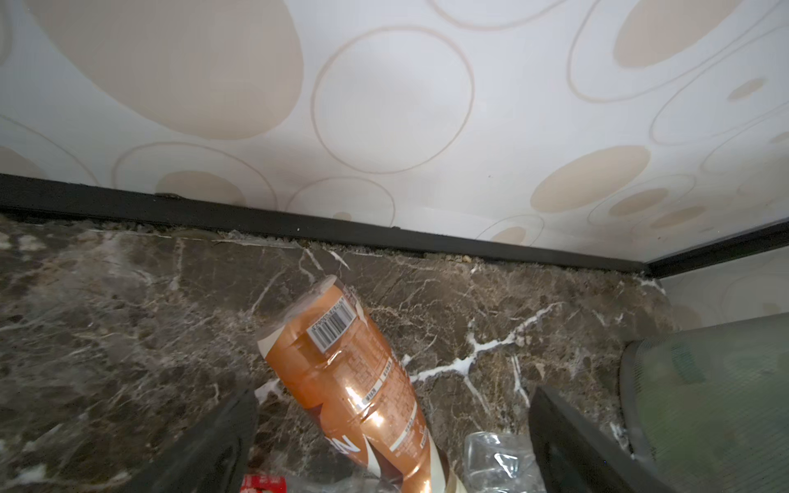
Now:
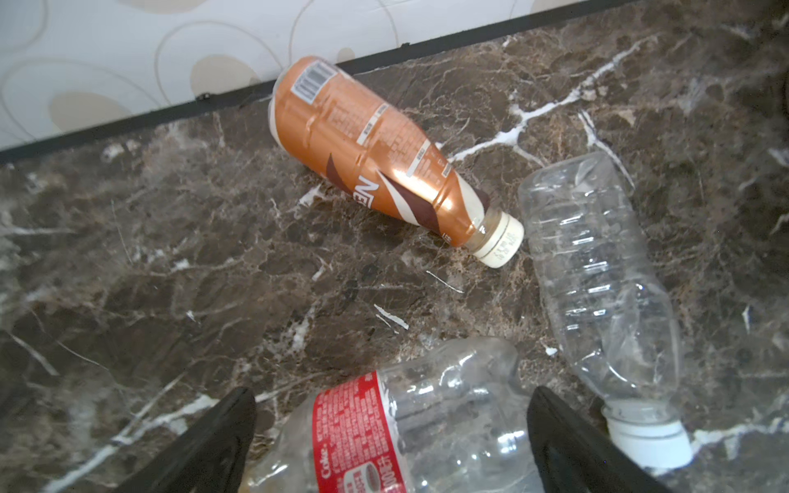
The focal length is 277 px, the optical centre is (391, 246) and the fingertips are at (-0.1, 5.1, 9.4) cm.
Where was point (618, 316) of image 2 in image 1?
out of view
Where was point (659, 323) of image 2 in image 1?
out of view
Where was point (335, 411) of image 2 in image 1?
out of view
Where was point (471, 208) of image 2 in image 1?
[435, 483]
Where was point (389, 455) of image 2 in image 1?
out of view
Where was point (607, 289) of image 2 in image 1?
out of view
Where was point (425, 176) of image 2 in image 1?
[406, 449]
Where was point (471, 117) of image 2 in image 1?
[438, 335]
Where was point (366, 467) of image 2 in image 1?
out of view
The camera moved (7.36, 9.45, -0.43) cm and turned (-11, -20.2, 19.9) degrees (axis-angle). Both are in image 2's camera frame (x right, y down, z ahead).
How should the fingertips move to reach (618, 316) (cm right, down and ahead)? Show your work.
Same point in image 1: out of view, so can't triangulate
Estimated depth ≈ 14.4 cm
Right of the camera ≈ 11.9 cm
Down from the camera ≈ 3.4 cm
From the fingertips = (right, down, depth) - fingertips = (11.9, 3.4, 14.4) - (-0.1, 5.1, 9.4) = (12.0, -1.7, 5.0) cm
Would the fingertips close on that exact spot? no
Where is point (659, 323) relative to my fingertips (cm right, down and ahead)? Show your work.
Same point in image 1: out of view, so can't triangulate
Estimated depth ≈ 14.3 cm
Right of the camera ≈ 13.9 cm
Down from the camera ≈ 3.7 cm
From the fingertips = (right, down, depth) - fingertips = (13.9, 3.7, 14.3) - (-0.1, 5.1, 9.4) = (14.0, -1.4, 4.9) cm
Would the fingertips close on that exact spot? no
